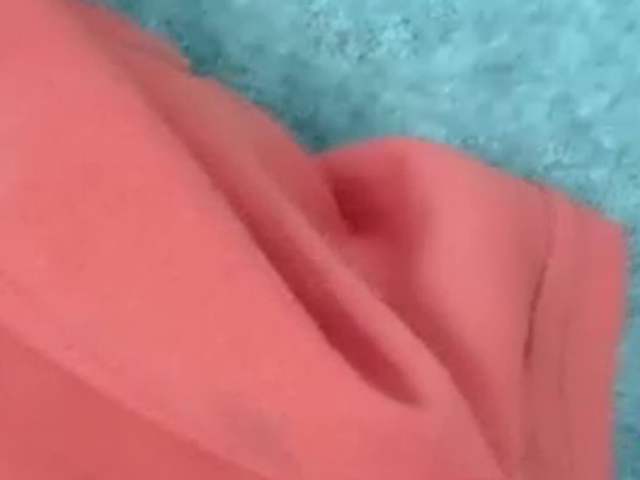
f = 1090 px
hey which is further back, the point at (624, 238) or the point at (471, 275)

the point at (624, 238)

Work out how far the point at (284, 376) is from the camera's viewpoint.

5.7in

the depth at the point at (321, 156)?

6.8in

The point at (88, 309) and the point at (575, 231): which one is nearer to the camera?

the point at (88, 309)

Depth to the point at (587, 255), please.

6.9in

